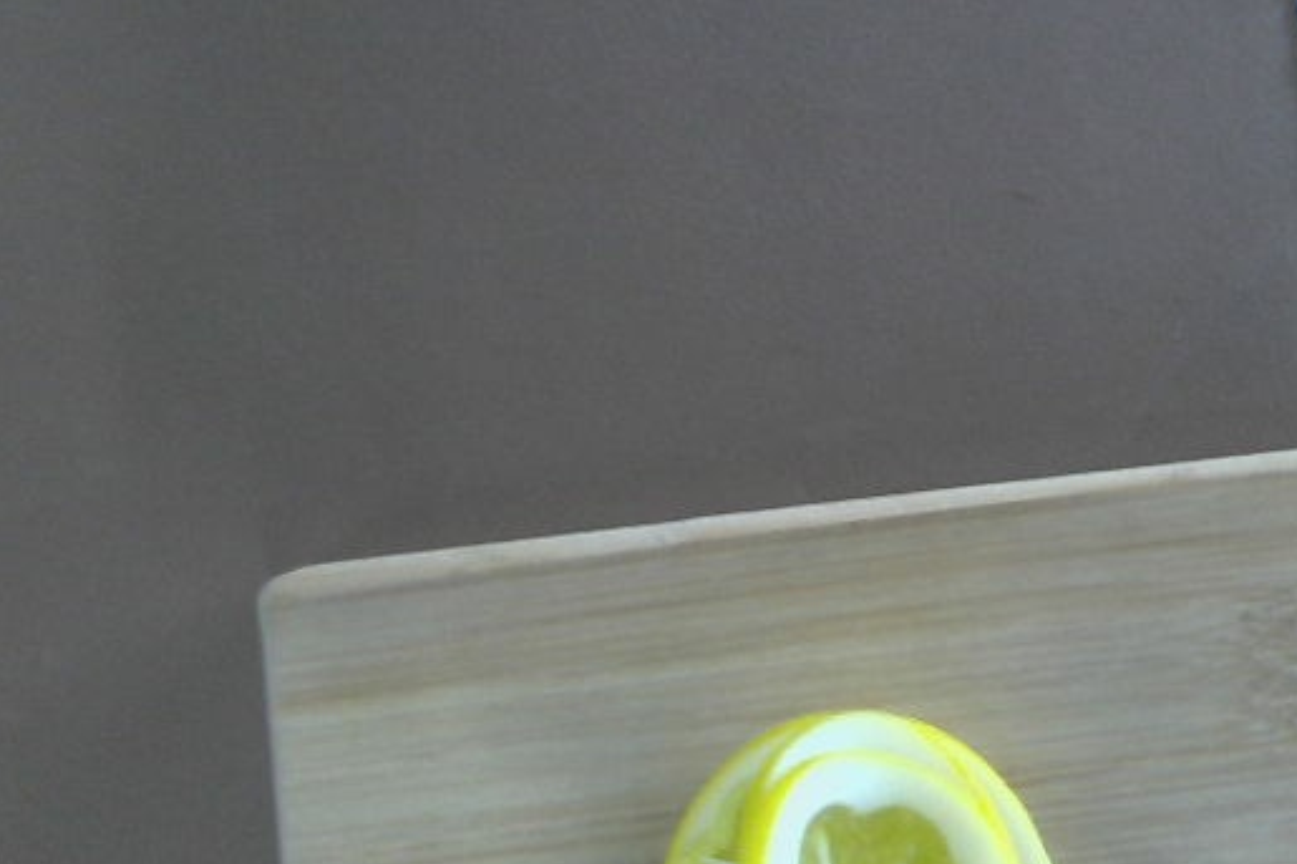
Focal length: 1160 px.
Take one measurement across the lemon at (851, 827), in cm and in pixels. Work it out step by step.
True size ≈ 5.2 cm
Edge pixels: (678, 827), (1033, 827)
Apparent size = 1033 - 678 = 355 px
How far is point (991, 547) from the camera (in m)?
0.183
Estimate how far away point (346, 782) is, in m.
0.181
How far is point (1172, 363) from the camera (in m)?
0.201
